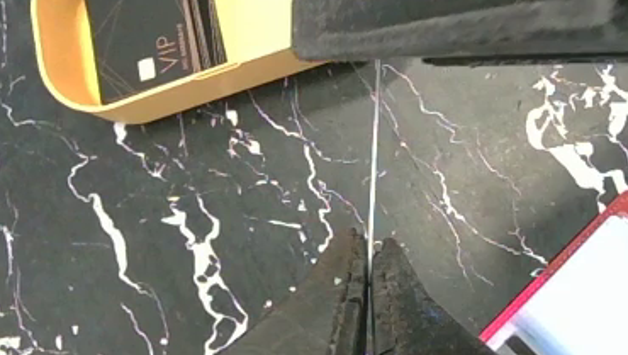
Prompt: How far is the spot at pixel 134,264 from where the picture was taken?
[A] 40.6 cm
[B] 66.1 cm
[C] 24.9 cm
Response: A

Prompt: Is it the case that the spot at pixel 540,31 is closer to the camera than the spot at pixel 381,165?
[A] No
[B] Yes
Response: B

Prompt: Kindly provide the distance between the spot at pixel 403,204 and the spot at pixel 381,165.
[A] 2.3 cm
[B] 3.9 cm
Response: A

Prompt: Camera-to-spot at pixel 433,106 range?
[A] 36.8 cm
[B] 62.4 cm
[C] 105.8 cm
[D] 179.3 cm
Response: A

